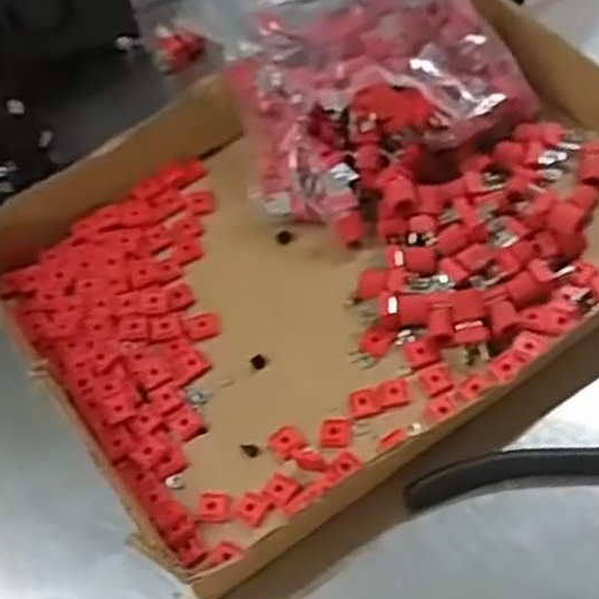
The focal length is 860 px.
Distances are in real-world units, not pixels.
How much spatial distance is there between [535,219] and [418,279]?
0.06 m

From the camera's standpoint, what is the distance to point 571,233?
1.328ft

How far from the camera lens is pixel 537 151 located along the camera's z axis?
0.45 metres

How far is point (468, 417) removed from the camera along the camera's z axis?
365 mm

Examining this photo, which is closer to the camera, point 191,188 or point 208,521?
point 208,521

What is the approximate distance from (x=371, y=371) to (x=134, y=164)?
7.01 inches

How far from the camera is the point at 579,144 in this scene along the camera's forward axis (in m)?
0.45

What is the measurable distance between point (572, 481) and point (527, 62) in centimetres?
23.5

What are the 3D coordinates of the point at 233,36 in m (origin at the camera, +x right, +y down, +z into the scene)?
(-0.033, -0.137, 0.504)

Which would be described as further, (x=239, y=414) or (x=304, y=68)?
(x=304, y=68)

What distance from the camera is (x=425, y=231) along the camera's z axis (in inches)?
17.04

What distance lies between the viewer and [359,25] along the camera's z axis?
0.46 meters

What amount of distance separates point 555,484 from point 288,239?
0.19 m

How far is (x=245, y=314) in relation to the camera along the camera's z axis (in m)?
0.43

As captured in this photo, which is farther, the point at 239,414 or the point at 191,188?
the point at 191,188

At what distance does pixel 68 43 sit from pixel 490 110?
0.798 ft

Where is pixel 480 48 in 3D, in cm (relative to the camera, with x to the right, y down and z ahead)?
(9.3, -12.4, 46.0)

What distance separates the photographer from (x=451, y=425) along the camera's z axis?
1.196 feet

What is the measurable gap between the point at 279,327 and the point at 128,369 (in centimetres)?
7.4

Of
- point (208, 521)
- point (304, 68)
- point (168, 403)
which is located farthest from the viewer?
point (304, 68)

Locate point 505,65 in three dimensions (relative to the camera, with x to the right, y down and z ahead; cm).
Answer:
(10.6, -11.6, 45.9)

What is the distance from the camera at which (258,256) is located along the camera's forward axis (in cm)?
45.4

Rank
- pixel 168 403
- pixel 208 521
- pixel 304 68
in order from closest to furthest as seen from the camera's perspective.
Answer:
pixel 208 521 < pixel 168 403 < pixel 304 68
